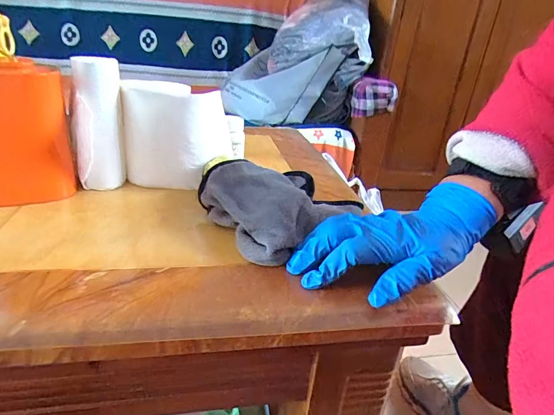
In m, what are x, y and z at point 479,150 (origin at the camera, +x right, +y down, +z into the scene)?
(0.191, -0.054, 0.349)

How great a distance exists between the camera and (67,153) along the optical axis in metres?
0.439

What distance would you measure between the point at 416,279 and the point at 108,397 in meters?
0.284

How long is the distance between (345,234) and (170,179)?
288 mm

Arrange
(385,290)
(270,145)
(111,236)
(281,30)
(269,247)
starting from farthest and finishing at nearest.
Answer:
(281,30)
(270,145)
(111,236)
(269,247)
(385,290)

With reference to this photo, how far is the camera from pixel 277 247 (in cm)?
34.1

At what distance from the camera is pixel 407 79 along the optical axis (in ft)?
4.416

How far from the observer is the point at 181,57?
1.509m

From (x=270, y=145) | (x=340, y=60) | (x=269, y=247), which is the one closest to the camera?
(x=269, y=247)

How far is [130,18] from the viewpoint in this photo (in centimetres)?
140.2

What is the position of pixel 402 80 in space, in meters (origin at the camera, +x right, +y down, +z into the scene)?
(0.453, -0.459, 1.335)

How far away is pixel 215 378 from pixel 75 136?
0.322m

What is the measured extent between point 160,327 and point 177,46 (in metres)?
1.425

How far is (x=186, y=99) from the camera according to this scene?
442 mm

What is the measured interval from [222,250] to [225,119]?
9.73 inches

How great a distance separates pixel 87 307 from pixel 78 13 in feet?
4.990

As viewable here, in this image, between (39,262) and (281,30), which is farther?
(281,30)

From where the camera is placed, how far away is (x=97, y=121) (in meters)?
0.438

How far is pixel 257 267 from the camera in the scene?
1.142 feet

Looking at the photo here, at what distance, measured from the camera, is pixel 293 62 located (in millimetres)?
1226

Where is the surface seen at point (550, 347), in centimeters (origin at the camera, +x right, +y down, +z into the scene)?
(13.1, 6.7, 17.8)

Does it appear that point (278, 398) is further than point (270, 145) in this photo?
No

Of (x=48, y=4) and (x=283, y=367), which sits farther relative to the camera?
(x=48, y=4)
